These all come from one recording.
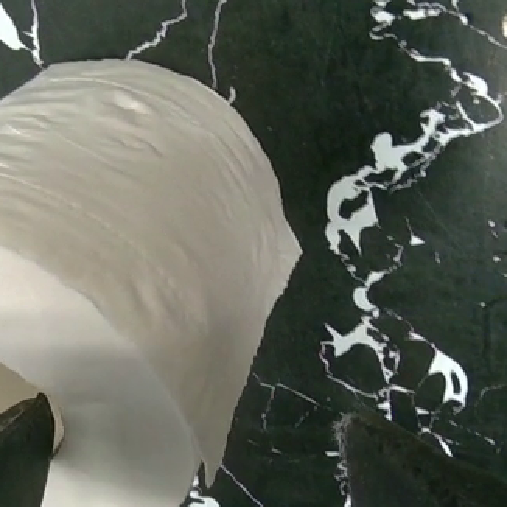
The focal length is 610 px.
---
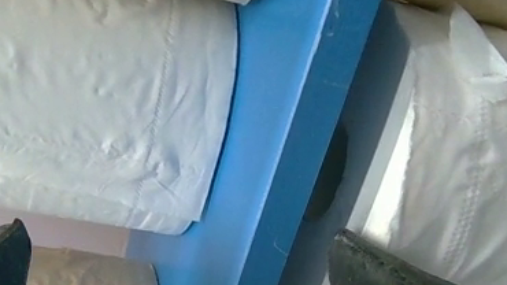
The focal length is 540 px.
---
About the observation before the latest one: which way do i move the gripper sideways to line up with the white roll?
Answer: left
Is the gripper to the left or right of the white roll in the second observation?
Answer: right
